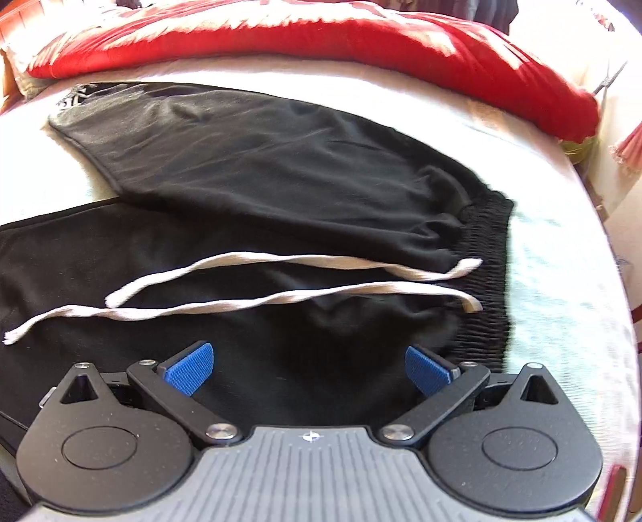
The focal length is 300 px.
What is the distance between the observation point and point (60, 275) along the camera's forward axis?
0.670 feet

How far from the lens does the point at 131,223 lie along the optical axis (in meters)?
0.228

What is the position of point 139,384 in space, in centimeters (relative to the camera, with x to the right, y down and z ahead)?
(-4.7, 2.9, 6.8)

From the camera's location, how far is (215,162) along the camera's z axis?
0.906 ft

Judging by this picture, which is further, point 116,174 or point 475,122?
point 475,122

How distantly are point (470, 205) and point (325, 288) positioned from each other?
170mm

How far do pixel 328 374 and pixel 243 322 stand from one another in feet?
0.207

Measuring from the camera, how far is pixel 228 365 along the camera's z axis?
17.8 centimetres

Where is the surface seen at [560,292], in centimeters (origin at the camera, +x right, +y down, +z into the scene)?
(26.0, 1.6, 23.4)

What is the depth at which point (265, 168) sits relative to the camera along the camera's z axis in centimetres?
27.4

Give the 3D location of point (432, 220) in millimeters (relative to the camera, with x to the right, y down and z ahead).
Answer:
(104, -48, 241)

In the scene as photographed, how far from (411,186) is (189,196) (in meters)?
0.211

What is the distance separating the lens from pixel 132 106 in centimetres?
38.4

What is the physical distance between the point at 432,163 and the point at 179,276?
276 mm

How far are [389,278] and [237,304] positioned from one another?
0.351 feet

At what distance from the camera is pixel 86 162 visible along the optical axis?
296 mm

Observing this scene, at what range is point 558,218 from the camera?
29.6 cm

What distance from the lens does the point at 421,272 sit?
20.8 cm

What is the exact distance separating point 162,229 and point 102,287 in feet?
0.232

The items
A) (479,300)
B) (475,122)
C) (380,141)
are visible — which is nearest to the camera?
(479,300)

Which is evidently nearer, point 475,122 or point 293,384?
point 293,384

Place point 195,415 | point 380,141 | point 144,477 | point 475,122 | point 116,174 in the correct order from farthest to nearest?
point 475,122 > point 380,141 > point 116,174 > point 195,415 > point 144,477
